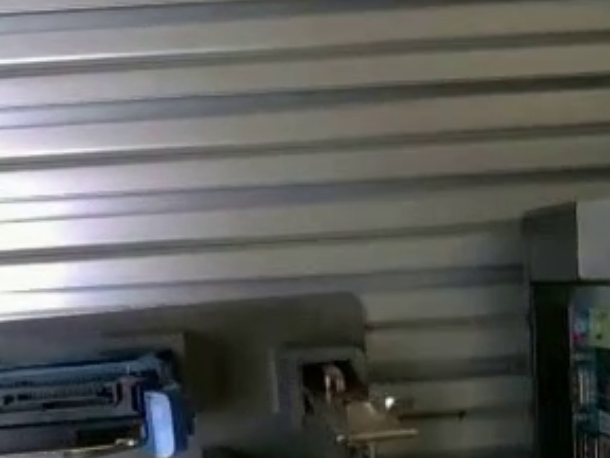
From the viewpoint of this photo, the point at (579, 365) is 0.356 m away.
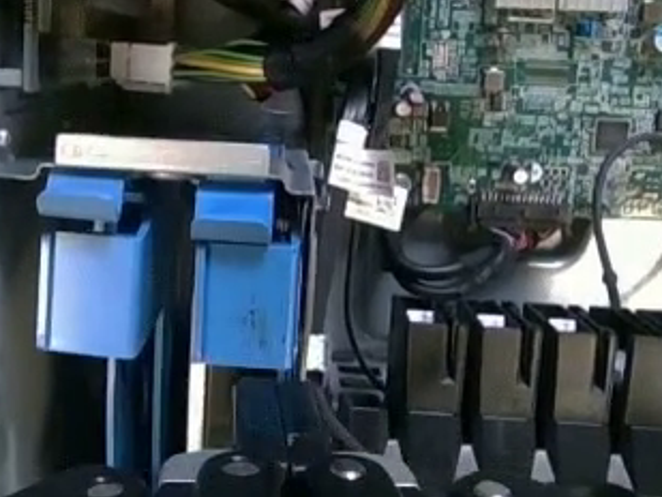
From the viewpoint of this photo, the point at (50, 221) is 0.171 m away.
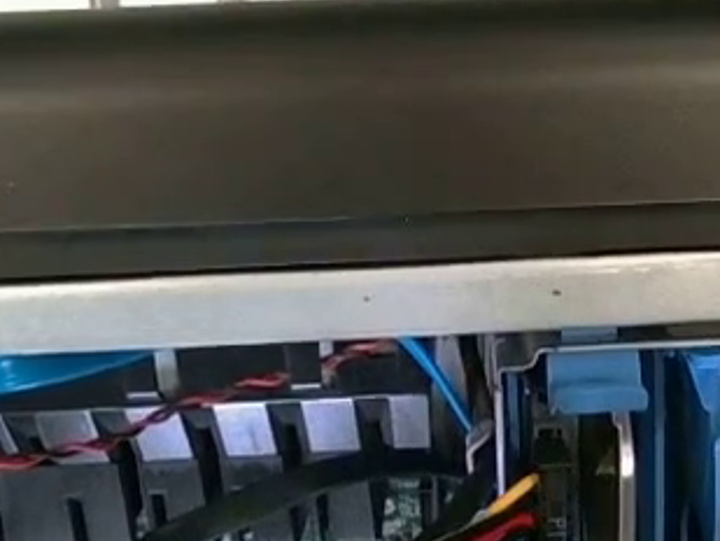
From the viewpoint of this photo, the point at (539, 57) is 0.129 m away.
